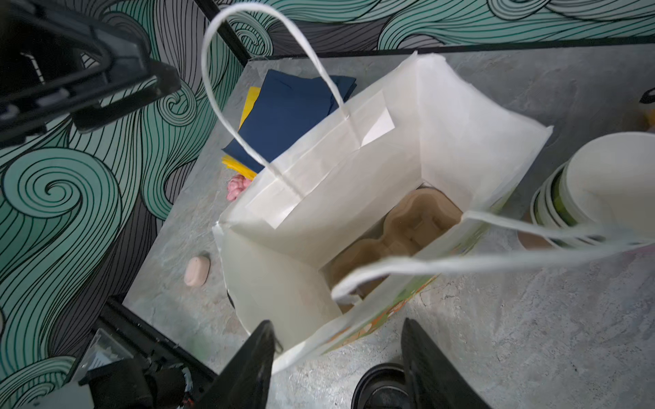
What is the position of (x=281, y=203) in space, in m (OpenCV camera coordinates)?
(-0.051, 0.003, 0.215)

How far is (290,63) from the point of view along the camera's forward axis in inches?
26.07

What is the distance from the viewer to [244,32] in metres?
0.687

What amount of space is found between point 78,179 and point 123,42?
593 millimetres

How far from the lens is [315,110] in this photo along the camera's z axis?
1.528ft

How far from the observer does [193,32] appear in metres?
0.625

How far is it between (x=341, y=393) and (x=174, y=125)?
701 millimetres

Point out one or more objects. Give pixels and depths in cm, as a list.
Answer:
- paper bag (461, 141): 20.4 cm

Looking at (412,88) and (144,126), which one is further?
(144,126)

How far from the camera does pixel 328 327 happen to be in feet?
0.433

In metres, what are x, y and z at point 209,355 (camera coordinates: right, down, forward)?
(-0.238, 0.269, 0.428)

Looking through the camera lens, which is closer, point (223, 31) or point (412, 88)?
point (412, 88)

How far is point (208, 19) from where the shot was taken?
25.64 inches

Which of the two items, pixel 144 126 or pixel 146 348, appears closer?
pixel 146 348

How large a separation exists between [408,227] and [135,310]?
621mm

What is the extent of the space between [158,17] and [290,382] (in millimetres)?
789

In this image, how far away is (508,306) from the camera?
316mm

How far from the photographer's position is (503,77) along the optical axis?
437mm
